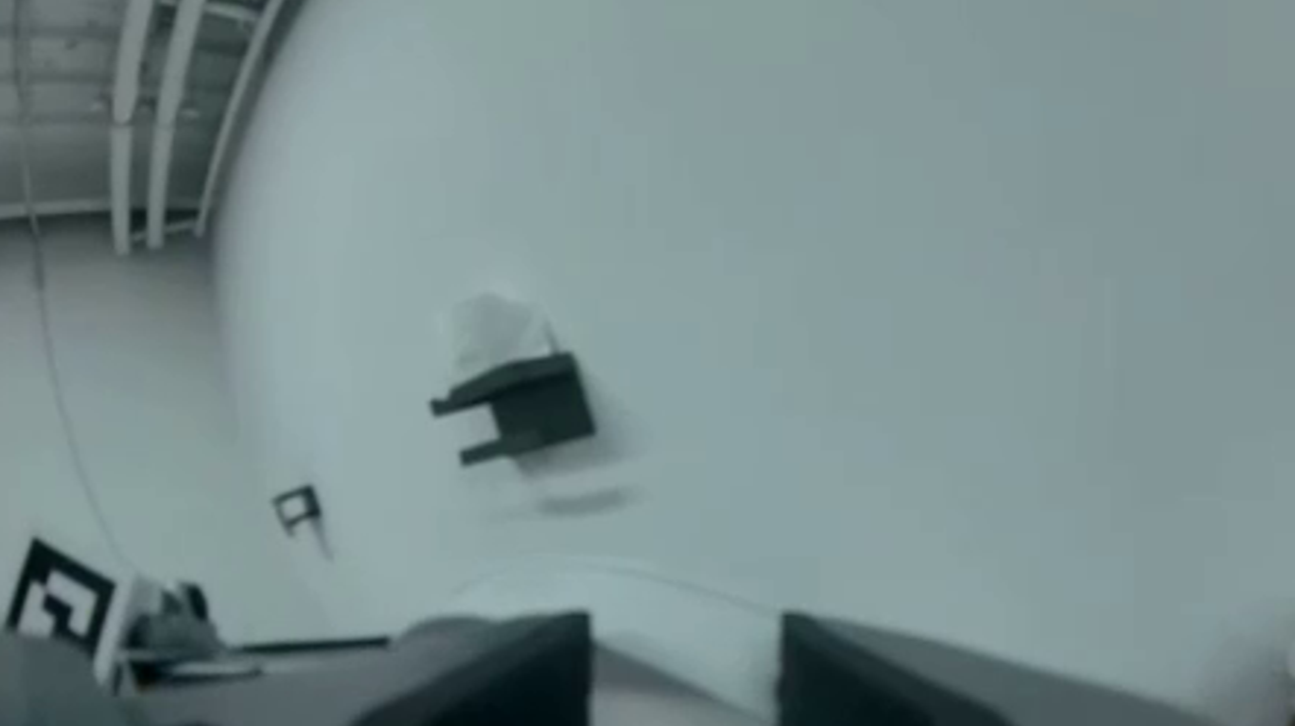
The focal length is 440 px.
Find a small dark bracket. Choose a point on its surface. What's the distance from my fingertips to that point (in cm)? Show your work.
Where the fingertips would meet: at (645, 607), depth ≈ 10.7 cm
Small dark bracket: at (537, 396), depth ≈ 52.2 cm
Forward = object depth − fingertip depth = 52.2 − 10.7 = 41.5 cm
Right of the fingertips ≈ -15.8 cm
Down from the fingertips ≈ -5.8 cm
Straight-line distance = √(forward² + right² + down²) = √(41.5² + (-15.8)² + (-5.8)²) = 44.8 cm
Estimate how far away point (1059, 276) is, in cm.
26.1
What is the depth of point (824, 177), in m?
0.333
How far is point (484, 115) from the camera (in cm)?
50.5
